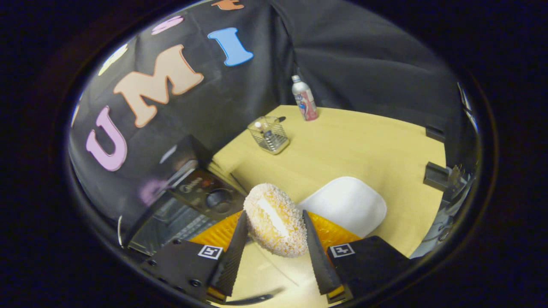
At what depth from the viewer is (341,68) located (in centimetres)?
52.7

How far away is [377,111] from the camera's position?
1.935ft

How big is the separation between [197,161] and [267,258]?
0.213 m

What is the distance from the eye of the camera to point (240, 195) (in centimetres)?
16.7

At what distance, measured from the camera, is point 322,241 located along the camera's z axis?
0.257ft

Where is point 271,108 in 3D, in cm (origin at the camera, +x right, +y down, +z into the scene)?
(-3.3, -31.4, 71.2)

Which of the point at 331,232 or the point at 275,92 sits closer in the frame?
the point at 331,232

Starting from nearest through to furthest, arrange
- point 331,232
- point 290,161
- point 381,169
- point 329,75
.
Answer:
point 331,232
point 381,169
point 290,161
point 329,75

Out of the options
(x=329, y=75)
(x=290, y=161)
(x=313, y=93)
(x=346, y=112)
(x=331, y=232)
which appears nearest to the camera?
(x=331, y=232)

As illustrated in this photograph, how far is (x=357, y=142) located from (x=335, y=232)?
300 mm

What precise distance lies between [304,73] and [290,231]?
93.7 cm

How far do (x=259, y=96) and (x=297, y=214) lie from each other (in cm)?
67.7

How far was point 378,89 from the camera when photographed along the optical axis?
0.479m

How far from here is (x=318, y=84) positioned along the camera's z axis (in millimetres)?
722

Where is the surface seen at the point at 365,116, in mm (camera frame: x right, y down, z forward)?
(290, -161, 378)

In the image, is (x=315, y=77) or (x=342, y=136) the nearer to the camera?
(x=342, y=136)

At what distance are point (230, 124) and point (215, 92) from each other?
0.187m

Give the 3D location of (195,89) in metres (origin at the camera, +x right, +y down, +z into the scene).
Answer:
(-0.336, -0.329, 0.433)

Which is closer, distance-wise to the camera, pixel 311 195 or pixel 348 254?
pixel 348 254

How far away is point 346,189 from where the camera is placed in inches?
9.06

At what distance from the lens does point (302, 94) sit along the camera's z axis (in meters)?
0.384

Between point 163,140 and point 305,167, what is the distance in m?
0.558

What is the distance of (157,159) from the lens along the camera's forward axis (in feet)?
1.444
